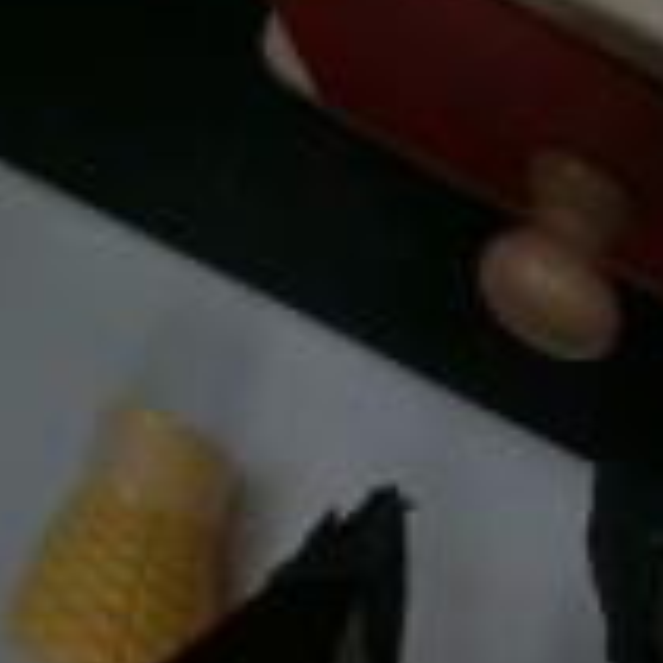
> quick q: pixel 91,558 under 4 inches from the cam? (yes/no)
no
> What's the camera depth reading for the round wooden knob handle at pixel 558,255? Write numbers in words.
seven inches
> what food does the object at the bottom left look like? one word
corn
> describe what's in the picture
A yellow toy corn cob lies on a pale surface near dark gripper fingers, with a red drawer front and its wooden knob at the upper right.
> need distance pixel 28,413 to pixel 432,325
Write numbers in words.
four inches
> What is the distance between the red drawer at pixel 590,116 and the round wooden knob handle at pixel 558,255, measured point to point? Write numbers in words.
one inch
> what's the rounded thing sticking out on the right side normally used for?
pulling a drawer open
